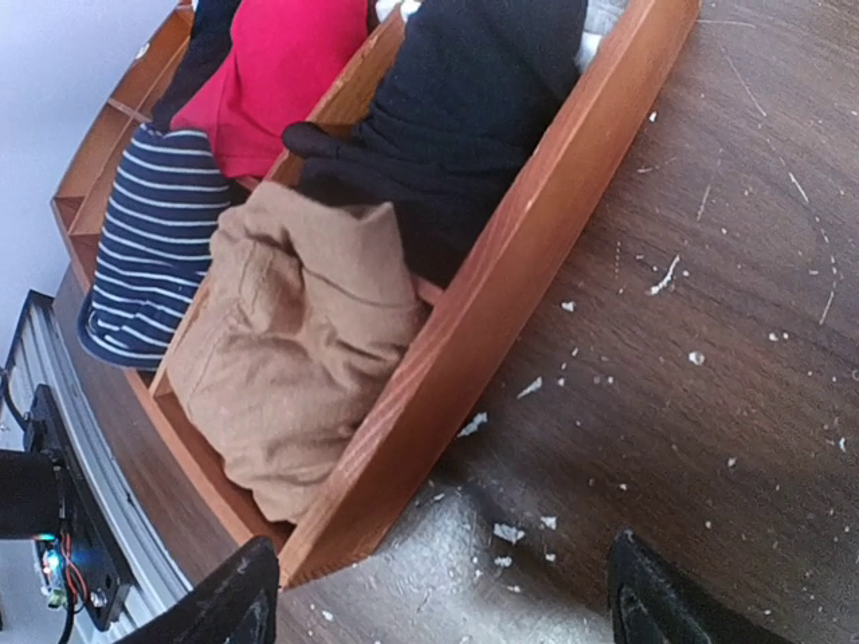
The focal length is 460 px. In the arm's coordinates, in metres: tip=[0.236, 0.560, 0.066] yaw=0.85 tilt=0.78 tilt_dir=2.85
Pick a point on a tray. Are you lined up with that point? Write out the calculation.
Tray: pixel (538, 230)
Spot straight below the gripper: (501, 527)
Offset right in the image ≈ 0.024 m
Offset up in the image ≈ 0.081 m
Image right, in the arm's axes = (cos(yaw), sin(yaw)) = (cos(0.85), sin(0.85)) = (0.660, 0.751)
Image up, in the arm's axes = (-sin(yaw), cos(yaw)) = (-0.751, 0.660)
Move = offset right × image right + offset up × image up = 0.024 × (0.660, 0.751) + 0.081 × (-0.751, 0.660) = (-0.045, 0.071) m
New position = tip + move = (0.236, 0.560) + (-0.045, 0.071) = (0.191, 0.631) m
Length of the move = √((-0.045)² + 0.071²) = 0.084 m
Lined up (within 0.02 m)? 0.084 ≥ 0.02, so no
